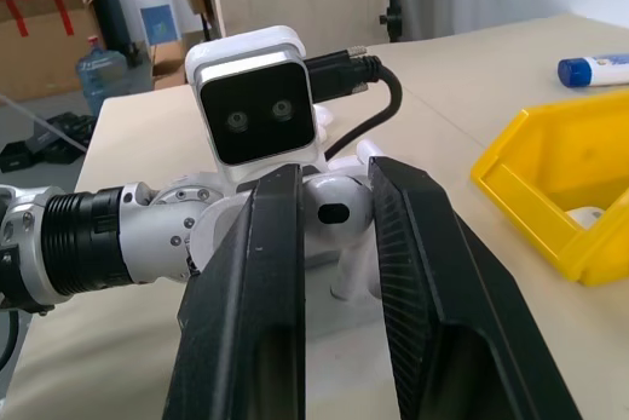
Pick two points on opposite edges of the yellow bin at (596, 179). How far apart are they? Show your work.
Physical size ≈ 12.3 cm
Edge pixels: (580, 99), (616, 278)
Size in pixels = √((616 − 580)² + (278 − 99)²) = 183 px
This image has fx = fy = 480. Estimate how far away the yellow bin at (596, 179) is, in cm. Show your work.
Depth = focal length × physical size ÷ size in pixels = 480 × 12.3 ÷ 183 = 32.3 cm
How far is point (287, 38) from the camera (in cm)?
17.4
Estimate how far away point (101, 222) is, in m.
0.231
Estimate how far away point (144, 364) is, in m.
0.281
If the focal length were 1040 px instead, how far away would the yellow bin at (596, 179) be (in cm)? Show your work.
Depth = focal length × physical size ÷ size in pixels = 1040 × 12.3 ÷ 183 = 69.9 cm
